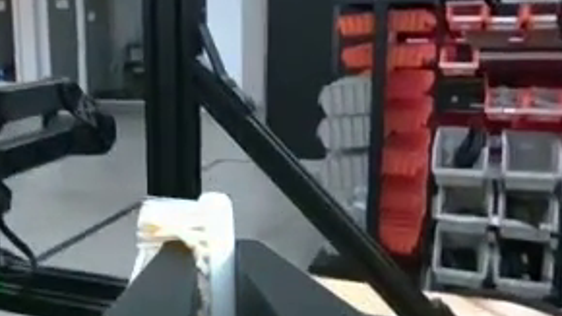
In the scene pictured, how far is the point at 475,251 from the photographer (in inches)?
84.38

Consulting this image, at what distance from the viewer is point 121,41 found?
4855 mm

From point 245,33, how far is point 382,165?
271.3 centimetres

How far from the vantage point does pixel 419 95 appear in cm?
234.9

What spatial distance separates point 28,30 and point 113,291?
15.764ft

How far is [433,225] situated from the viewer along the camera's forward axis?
226.7 centimetres

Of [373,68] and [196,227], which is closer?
[196,227]

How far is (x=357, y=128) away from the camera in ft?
8.390

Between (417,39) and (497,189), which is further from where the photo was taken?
(417,39)

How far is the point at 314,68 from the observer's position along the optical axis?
4.389m

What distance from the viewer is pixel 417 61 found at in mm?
2317

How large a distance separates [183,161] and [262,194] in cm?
312.2

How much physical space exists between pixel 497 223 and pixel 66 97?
1621mm

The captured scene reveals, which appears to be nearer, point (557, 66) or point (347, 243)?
point (347, 243)

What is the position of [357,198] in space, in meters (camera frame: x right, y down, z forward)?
(0.293, 0.165, 2.638)

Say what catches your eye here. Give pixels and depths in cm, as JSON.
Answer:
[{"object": "toothbrush", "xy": [218, 280], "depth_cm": 9.6}]

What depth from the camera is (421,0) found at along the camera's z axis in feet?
7.546

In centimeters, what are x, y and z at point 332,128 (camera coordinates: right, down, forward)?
(19.4, -11.9, 264.3)
